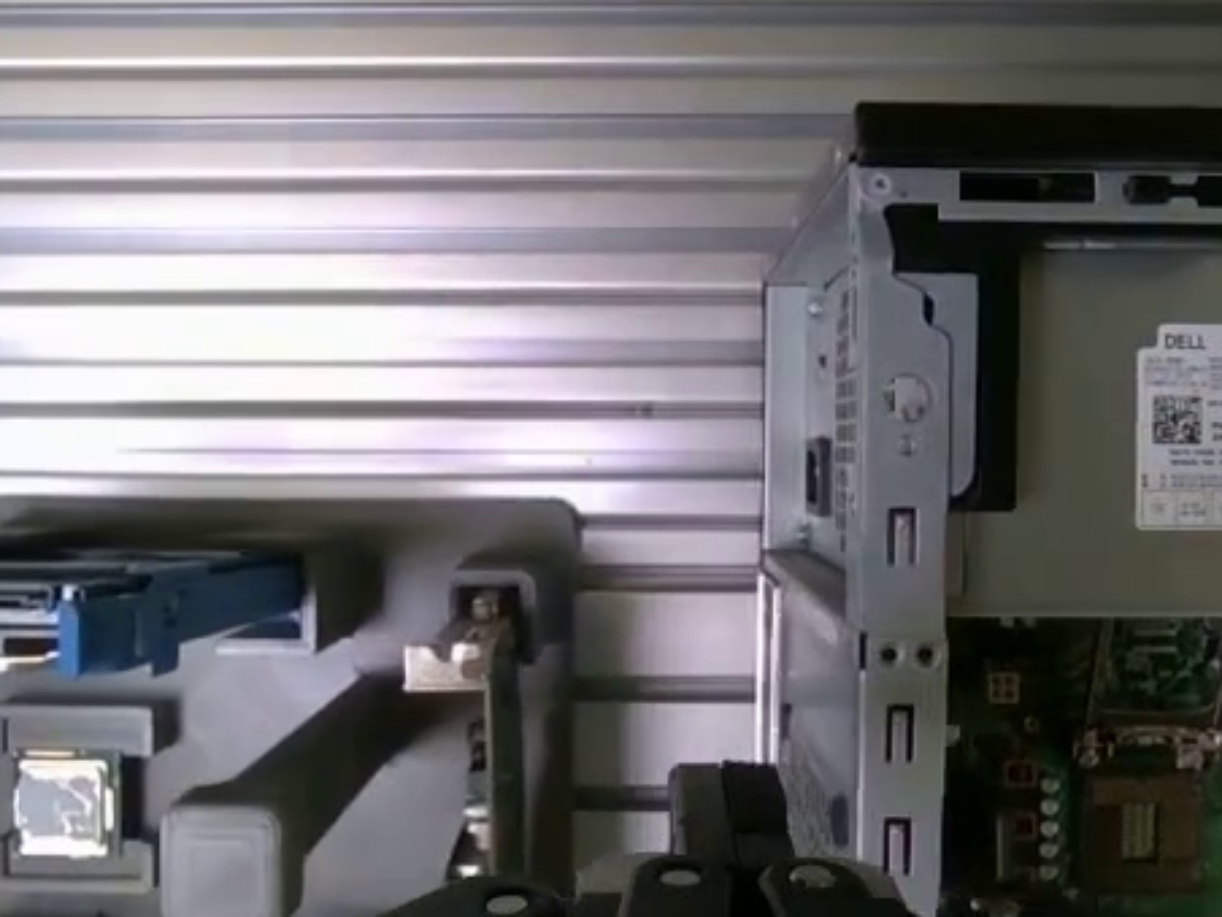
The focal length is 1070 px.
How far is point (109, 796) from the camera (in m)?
0.363
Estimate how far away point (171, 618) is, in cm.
25.2
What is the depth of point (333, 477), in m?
0.377
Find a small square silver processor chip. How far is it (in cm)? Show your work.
Pixel: (68, 791)
Endpoints: (14, 806), (117, 806)
Size in pixels = 117 - 14 = 103 px
Actual size ≈ 3.5 cm
Depth = focal length · actual size / size in pixels = 1070 · 3.5 / 103 = 36.4 cm
